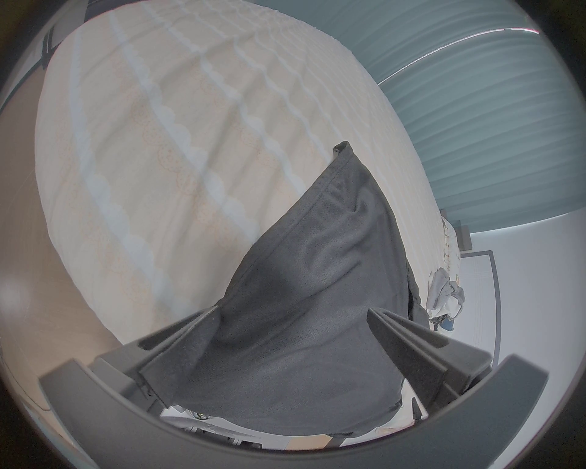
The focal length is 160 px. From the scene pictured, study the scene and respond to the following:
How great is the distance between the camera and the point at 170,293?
0.087 m

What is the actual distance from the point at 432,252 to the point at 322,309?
738mm

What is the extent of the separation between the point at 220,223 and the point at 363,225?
0.182m

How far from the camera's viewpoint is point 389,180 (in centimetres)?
32.7

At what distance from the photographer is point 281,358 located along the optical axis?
0.384 ft

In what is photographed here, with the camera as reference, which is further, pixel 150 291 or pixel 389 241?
pixel 389 241

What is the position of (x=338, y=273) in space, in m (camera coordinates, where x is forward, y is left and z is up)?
(0.174, -0.053, -0.044)

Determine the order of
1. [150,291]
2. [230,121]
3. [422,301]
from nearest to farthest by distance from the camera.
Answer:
1. [150,291]
2. [230,121]
3. [422,301]

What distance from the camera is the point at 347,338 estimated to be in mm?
172

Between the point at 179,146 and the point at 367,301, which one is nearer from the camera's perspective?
the point at 179,146

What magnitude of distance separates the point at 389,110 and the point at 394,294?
3.061 feet

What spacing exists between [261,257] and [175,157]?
0.349 feet

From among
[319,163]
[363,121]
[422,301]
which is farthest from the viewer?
[422,301]

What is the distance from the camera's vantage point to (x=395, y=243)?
26.9 cm

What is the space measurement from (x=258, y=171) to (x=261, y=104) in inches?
3.63

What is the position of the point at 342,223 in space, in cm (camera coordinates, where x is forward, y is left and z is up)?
(18.7, -6.2, 1.4)

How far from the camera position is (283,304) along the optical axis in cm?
12.5

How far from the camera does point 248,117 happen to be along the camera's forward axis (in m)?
0.139

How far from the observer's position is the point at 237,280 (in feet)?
0.371

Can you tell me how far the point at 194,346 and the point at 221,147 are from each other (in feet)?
0.476

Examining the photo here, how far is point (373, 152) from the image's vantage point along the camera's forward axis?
300 mm

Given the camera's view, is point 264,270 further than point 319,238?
No

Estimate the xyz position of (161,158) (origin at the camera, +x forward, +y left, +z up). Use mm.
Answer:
(92, 99, 58)
